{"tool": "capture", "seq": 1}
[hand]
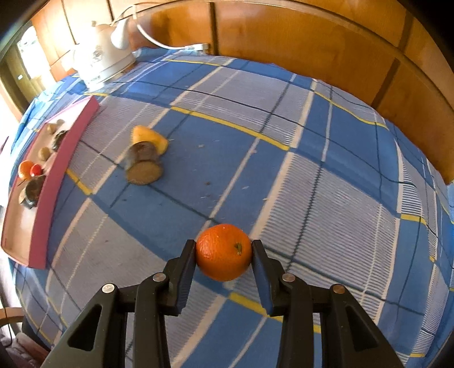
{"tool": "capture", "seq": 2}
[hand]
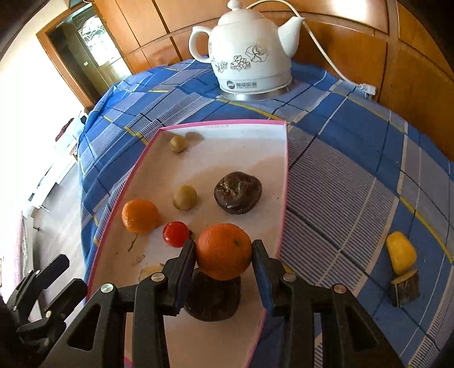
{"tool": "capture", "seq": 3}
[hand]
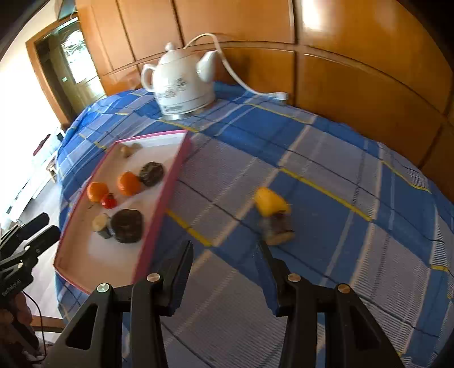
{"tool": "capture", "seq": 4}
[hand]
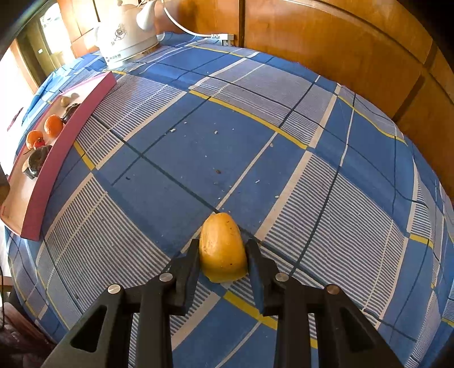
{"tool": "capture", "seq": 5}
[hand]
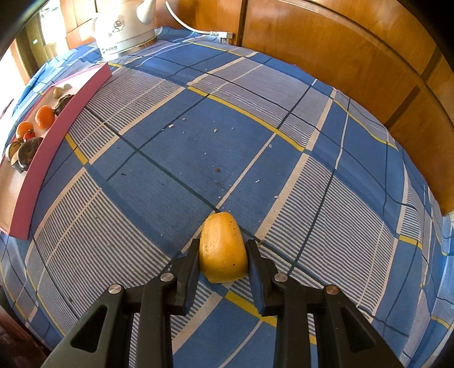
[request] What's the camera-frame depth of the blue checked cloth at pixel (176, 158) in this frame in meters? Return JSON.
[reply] {"estimate_m": 0.151}
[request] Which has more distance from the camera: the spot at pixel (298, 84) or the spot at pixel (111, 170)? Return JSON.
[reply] {"estimate": "spot at pixel (298, 84)"}
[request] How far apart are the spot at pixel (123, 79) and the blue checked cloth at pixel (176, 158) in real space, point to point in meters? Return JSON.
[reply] {"estimate_m": 0.205}
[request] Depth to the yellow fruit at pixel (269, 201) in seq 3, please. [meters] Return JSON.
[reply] {"estimate_m": 0.199}
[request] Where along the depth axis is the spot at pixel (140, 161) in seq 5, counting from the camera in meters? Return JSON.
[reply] {"estimate_m": 0.147}
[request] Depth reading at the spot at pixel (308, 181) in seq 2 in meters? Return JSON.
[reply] {"estimate_m": 0.172}
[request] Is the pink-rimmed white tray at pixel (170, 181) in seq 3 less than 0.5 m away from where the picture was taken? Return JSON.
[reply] {"estimate": true}
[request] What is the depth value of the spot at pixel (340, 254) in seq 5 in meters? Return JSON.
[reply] {"estimate_m": 0.129}
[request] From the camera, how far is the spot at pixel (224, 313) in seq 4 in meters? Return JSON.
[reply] {"estimate_m": 0.105}
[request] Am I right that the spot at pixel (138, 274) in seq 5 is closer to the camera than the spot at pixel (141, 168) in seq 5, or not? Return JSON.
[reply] {"estimate": true}
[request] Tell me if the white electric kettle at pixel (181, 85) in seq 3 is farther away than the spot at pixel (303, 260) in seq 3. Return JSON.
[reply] {"estimate": true}
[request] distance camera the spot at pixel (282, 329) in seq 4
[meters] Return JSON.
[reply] {"estimate_m": 0.048}
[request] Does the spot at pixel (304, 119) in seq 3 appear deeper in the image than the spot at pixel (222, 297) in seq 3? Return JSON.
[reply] {"estimate": true}
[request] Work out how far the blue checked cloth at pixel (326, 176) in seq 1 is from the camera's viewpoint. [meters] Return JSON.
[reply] {"estimate_m": 0.163}
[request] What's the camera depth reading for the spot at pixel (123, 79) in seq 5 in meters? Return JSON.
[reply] {"estimate_m": 0.199}
